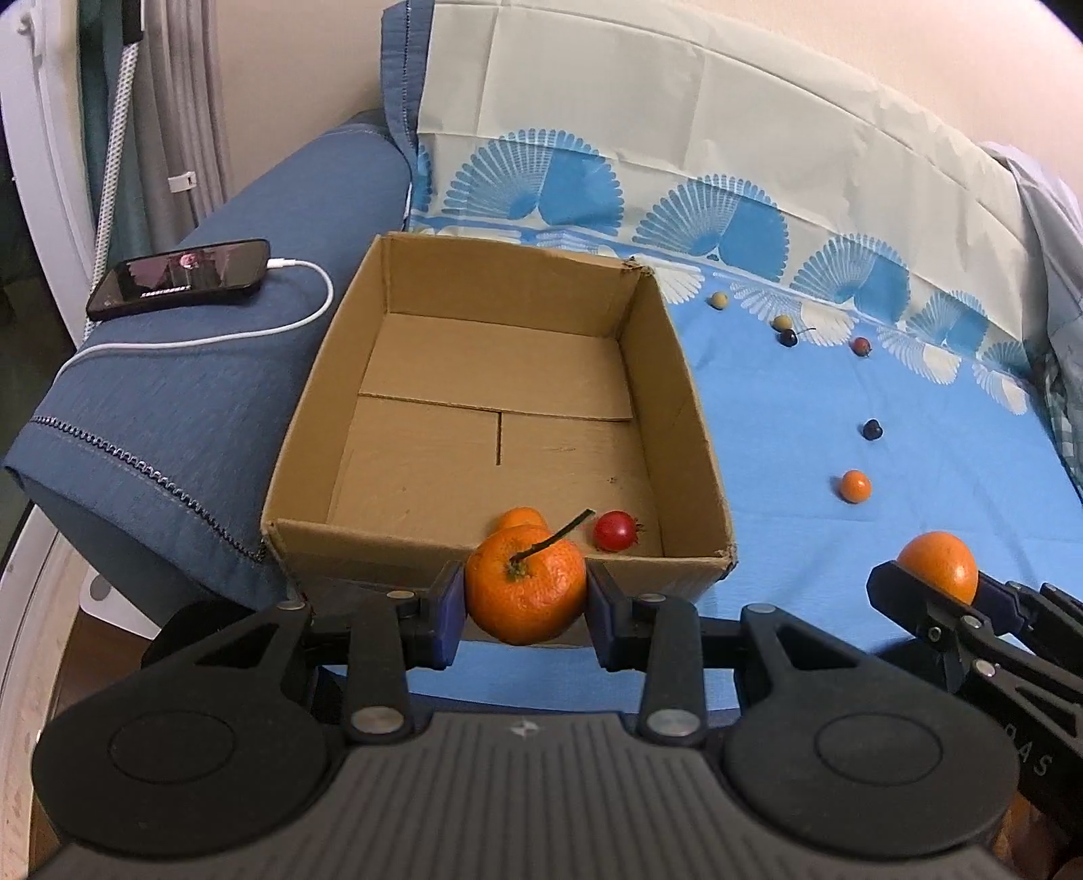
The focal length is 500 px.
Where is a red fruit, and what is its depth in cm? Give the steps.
Position in the image: (614, 530)
Endpoints: (593, 531), (637, 531)
Span in the image = 637 − 593 = 44 px
True span ≈ 3.4 cm
Depth = focal length × true span ÷ span in the image = 500 × 3.4 ÷ 44 = 38.6 cm
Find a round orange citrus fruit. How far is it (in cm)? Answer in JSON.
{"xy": [528, 600], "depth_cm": 12.3}
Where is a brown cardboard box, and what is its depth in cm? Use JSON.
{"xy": [479, 380], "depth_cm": 48.9}
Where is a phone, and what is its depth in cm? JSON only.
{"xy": [212, 273], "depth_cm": 32.0}
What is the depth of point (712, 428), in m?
0.535
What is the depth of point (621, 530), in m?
0.370
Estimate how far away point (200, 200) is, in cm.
75.4
